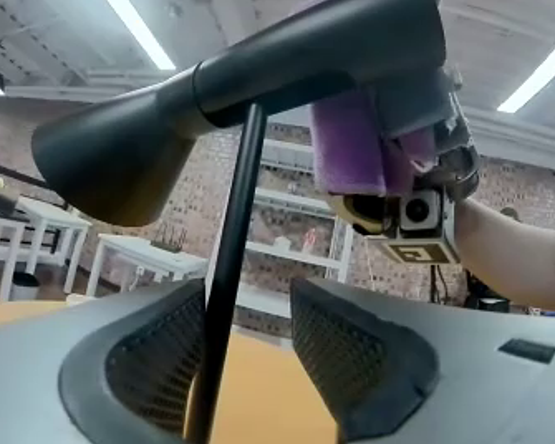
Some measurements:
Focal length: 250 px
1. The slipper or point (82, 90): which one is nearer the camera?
not in the image
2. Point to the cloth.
(350, 143)
